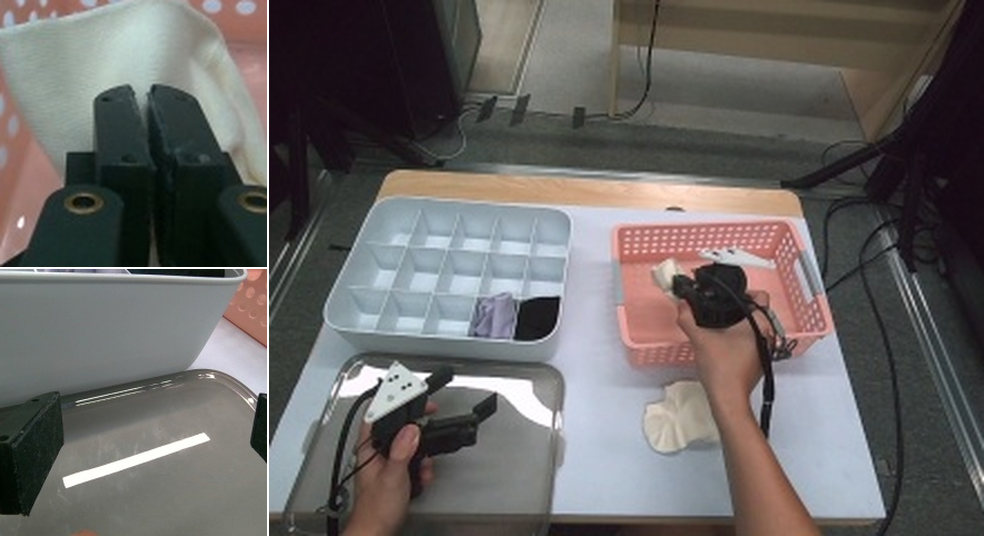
what depth is the cream cloth @ [129, 65] at
(A) 12 cm
(B) 7 cm
(C) 19 cm
(D) 31 cm
-> A
From the camera, how far is the point at [60, 241]?
(A) 2 cm
(B) 6 cm
(C) 4 cm
-> B
Seen from the camera, which is farther off, the point at [54, 226] or the point at [76, 107]?
(A) the point at [76, 107]
(B) the point at [54, 226]
-> A
What's the distance to the point at [175, 257] from the camera position?
(A) 8 cm
(B) 14 cm
(C) 5 cm
-> A
